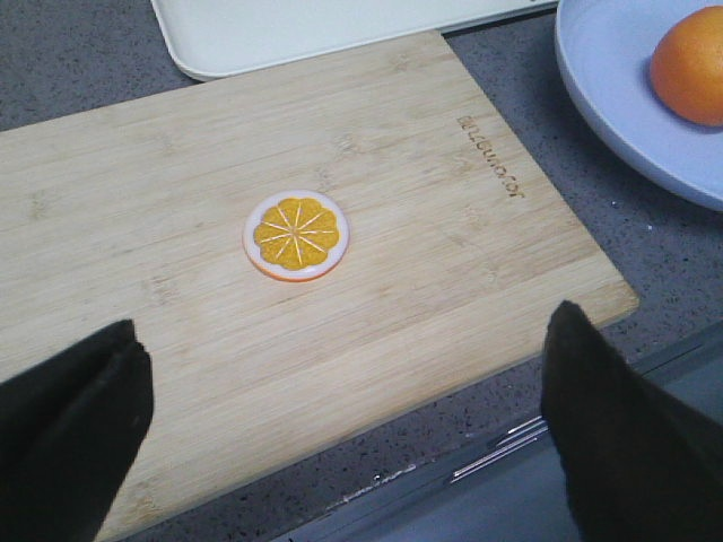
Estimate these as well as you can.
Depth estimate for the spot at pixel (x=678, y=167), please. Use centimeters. 35.7 cm.
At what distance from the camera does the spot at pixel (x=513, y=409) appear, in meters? 0.281 m.
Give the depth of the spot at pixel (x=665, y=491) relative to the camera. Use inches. 2.7 in.
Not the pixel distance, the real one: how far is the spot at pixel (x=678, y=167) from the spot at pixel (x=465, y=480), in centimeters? 24.2 cm.
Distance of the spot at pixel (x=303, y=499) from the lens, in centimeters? 24.8 cm.
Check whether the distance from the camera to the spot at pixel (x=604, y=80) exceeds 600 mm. No.
